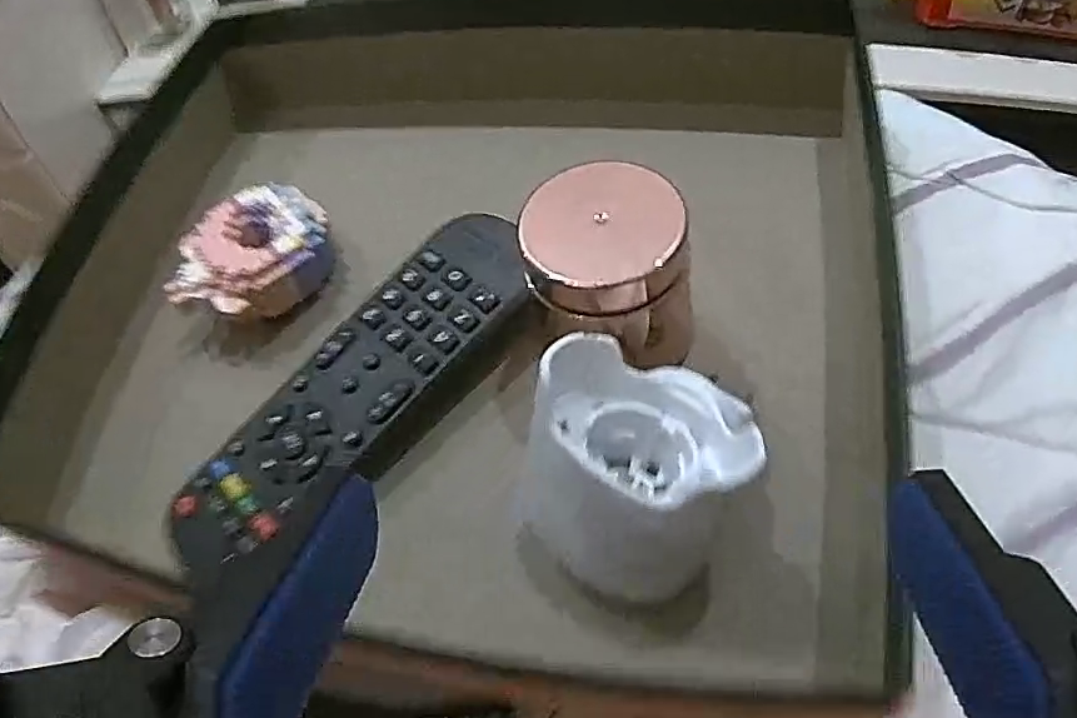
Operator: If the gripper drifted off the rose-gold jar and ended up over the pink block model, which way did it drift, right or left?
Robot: left
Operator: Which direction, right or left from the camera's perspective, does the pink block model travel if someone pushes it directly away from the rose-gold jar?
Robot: left
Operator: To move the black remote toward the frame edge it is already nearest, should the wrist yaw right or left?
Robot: right
